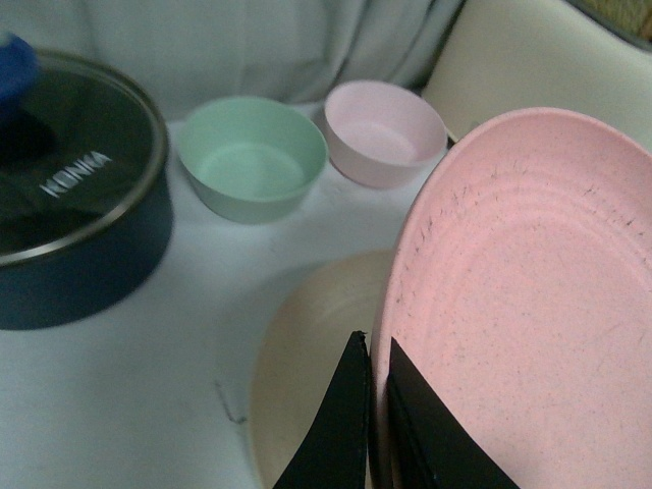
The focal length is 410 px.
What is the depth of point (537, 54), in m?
0.347
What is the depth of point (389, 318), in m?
0.088
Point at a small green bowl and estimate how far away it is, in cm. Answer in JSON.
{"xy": [253, 157], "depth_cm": 37.0}
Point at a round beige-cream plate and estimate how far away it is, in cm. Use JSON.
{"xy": [317, 357], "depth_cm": 26.8}
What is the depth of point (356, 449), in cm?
6.4
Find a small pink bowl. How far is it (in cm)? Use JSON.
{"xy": [384, 133], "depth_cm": 43.6}
